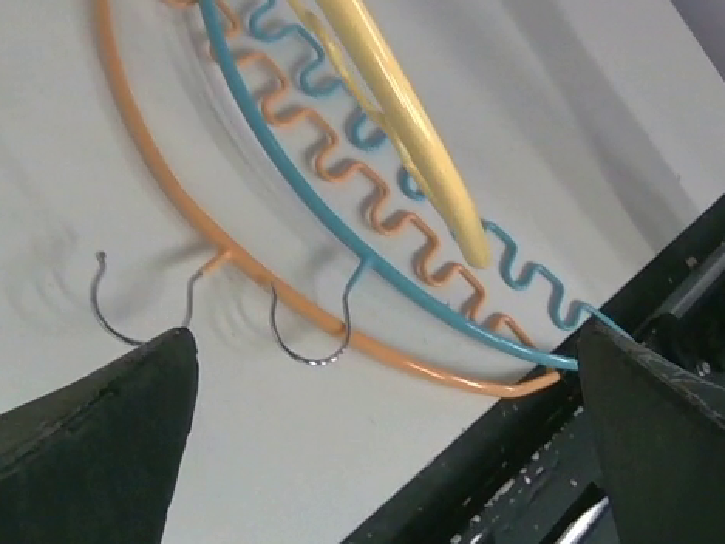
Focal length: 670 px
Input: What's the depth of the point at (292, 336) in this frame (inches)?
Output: about 14.8 inches
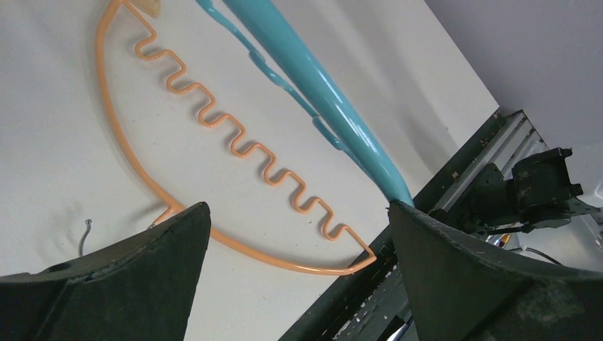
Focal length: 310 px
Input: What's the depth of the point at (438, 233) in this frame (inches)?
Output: about 3.9 inches
